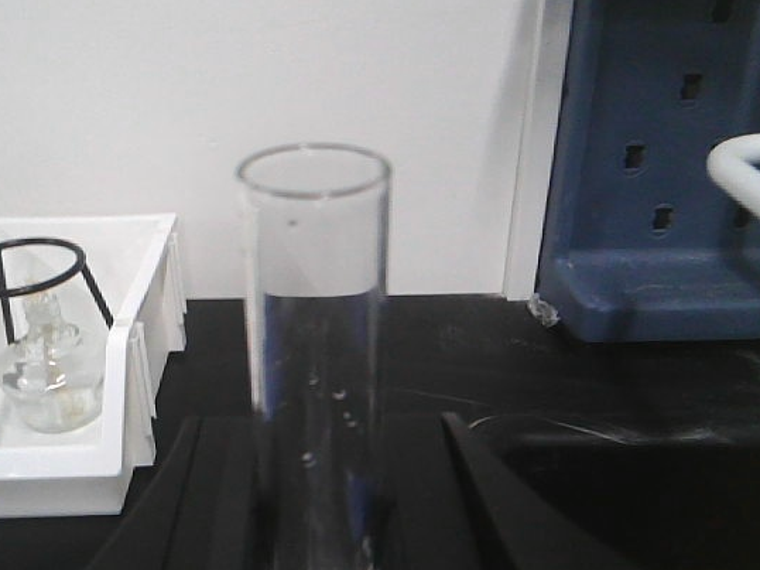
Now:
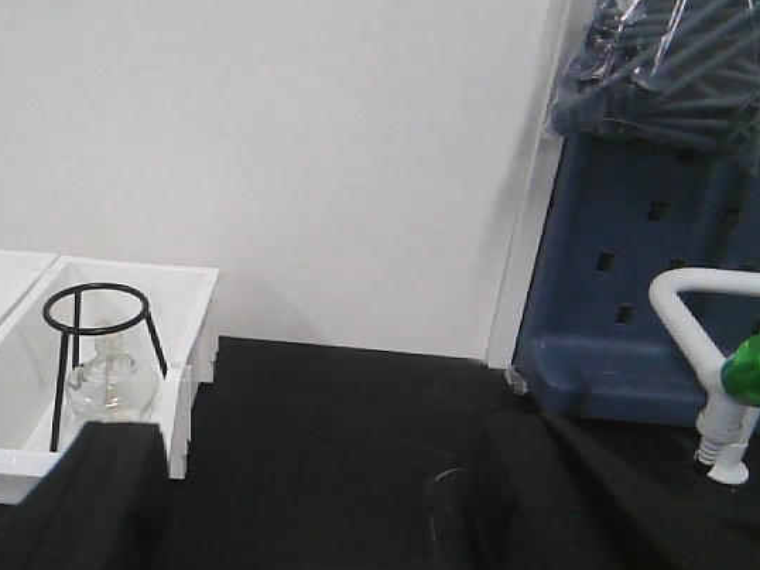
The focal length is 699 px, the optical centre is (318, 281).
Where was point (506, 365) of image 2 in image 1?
[528, 295]
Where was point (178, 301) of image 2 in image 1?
[127, 255]
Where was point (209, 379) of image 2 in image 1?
[180, 347]
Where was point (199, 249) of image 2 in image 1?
[153, 198]
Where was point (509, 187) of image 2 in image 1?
[512, 79]
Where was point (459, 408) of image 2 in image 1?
[480, 348]
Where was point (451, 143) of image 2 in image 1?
[437, 31]
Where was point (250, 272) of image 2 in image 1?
[217, 219]
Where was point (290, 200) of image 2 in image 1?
[252, 125]
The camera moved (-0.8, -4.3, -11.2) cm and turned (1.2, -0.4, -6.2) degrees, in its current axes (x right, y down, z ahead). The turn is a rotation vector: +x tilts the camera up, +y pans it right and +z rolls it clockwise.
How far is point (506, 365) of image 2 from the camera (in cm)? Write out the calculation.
Same point in image 1: (528, 295)
Lens distortion: small
Without the rotation = (528, 295) rotated by (-1.2, 0.4, 6.2) degrees = (530, 333)
Parallax in y = 333 - 365 = -32 px
Pixels from centre = 333 - 281 = 52 px
Depth = (focal length * move down - pixels from centre * move ahead) / parallax = (699 * (-4.3) - 52 * (-11.2)) / (-32) = (-3005.7 - (-582.4)) / (-32) = -2423.3 / (-32) = 75.7 cm
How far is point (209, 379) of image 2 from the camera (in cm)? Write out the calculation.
Same point in image 1: (180, 347)
Lens distortion: small
Without the rotation = (180, 347) rotated by (-1.2, 0.4, 6.2) degrees = (178, 347)
Parallax in y = 347 - 379 = -32 px
Pixels from centre = 347 - 281 = 66 px
Depth = (focal length * move down - pixels from centre * move ahead) / parallax = (699 * (-4.3) - 66 * (-11.2)) / (-32) = (-3005.7 - (-739.2)) / (-32) = -2266.5 / (-32) = 70.8 cm
